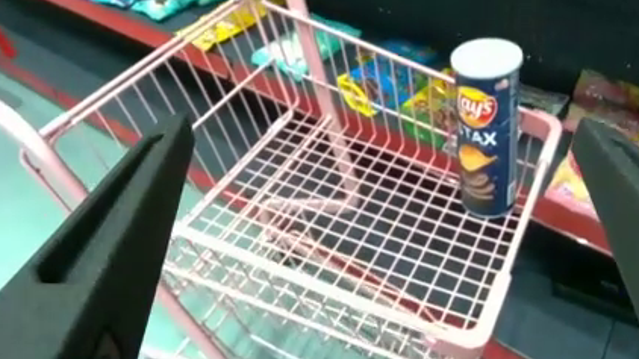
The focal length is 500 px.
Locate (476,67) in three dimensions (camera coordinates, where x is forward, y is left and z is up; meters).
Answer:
(0.474, -0.154, 0.110)

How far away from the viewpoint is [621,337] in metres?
0.988

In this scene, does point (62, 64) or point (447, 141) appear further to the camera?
point (62, 64)

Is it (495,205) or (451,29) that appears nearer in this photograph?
(495,205)

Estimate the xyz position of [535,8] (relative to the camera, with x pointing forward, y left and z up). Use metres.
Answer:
(0.847, -0.385, 0.305)

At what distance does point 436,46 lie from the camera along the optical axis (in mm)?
1016

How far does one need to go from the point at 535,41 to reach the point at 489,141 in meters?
0.484

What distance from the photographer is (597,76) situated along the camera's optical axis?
85.7 cm

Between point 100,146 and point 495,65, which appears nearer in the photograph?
point 495,65

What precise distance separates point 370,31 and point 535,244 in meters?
0.619

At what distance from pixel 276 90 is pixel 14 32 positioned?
1685 mm

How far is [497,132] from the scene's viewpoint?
1.655ft

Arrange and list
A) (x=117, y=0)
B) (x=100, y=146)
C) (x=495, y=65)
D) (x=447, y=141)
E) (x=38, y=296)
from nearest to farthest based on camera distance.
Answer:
(x=38, y=296)
(x=495, y=65)
(x=447, y=141)
(x=117, y=0)
(x=100, y=146)

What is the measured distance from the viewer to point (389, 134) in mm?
844

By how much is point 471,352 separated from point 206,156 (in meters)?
1.115

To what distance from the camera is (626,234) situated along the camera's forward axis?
9.9 cm

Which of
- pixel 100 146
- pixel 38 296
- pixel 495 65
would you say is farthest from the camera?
pixel 100 146

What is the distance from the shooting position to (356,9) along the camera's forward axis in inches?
42.45

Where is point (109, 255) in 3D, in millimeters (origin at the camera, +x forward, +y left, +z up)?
(86, 35, -13)

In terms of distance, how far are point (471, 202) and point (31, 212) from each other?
57.52 inches

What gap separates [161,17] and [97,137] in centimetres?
75.2

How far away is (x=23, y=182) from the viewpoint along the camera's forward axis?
1648 millimetres

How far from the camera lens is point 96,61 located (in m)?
1.877
